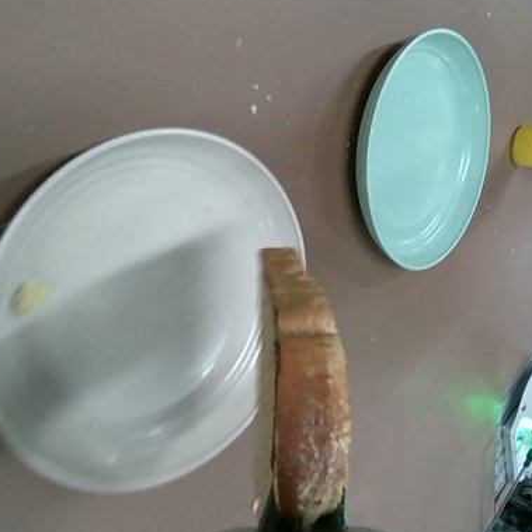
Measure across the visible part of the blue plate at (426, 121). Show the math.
True size ≈ 20.2 cm
Edge pixels: (410, 269), (436, 30)
Size in the image = √((436 − 410)² + (269 − 30)²) = 240 px
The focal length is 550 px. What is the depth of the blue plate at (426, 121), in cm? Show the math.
Distance from the camera = focal length × true size / size in the image = 550 × 20.2 / 240 = 46.3 cm
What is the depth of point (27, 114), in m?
0.25
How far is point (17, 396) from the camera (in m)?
0.26
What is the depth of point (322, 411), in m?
0.13
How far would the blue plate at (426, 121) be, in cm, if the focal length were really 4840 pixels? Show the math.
Distance from the camera = focal length × true size / size in the image = 4840 × 20.2 / 240 = 407.4 cm
